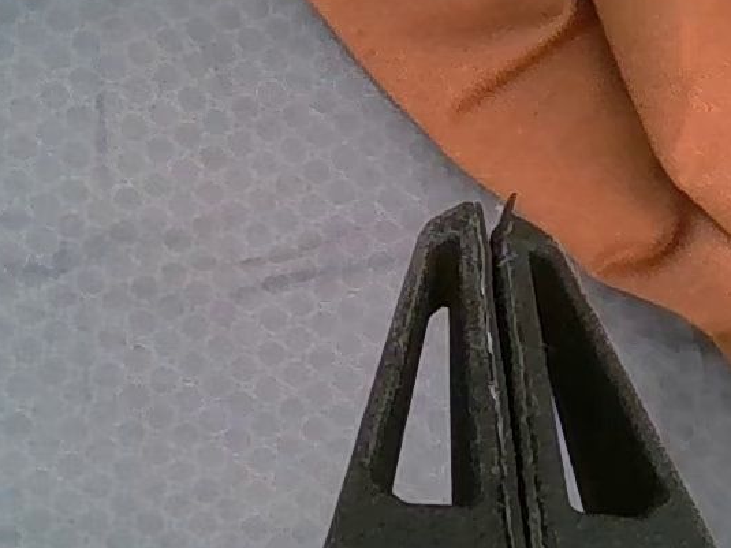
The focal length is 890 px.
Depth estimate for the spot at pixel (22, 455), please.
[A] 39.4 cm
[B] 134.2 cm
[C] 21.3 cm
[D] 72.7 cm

C

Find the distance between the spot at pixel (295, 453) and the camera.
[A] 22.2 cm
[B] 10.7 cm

A

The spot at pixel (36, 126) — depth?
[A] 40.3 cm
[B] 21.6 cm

B

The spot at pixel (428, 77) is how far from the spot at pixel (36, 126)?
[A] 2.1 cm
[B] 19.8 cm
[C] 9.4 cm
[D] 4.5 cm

C

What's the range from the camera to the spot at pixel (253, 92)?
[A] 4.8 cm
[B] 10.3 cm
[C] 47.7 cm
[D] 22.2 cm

D

